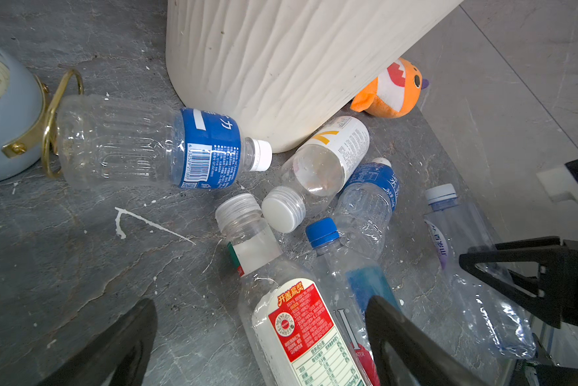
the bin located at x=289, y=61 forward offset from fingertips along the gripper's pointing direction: 12.8 centimeters
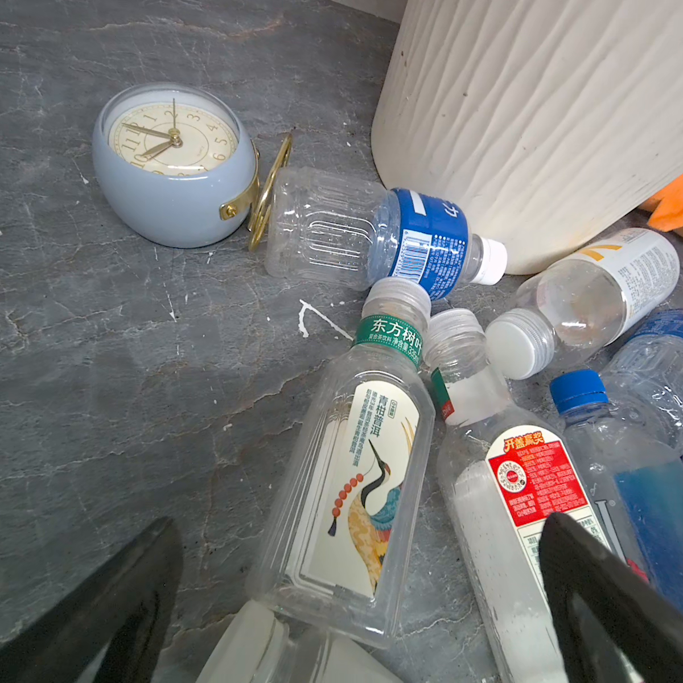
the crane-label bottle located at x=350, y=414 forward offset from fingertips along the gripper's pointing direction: 7.2 centimeters
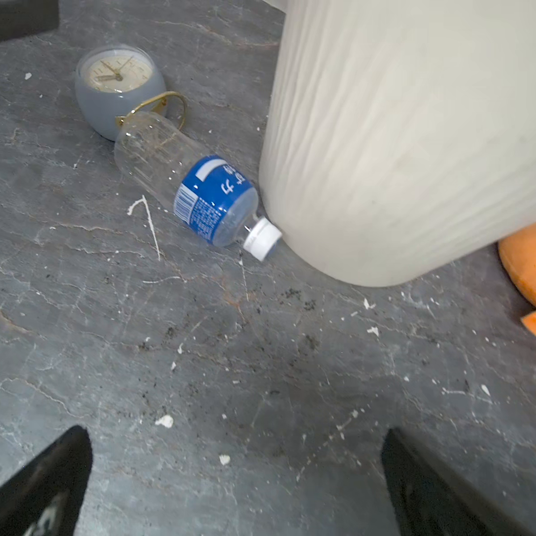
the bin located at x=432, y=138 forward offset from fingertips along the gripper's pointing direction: 8.8 centimeters
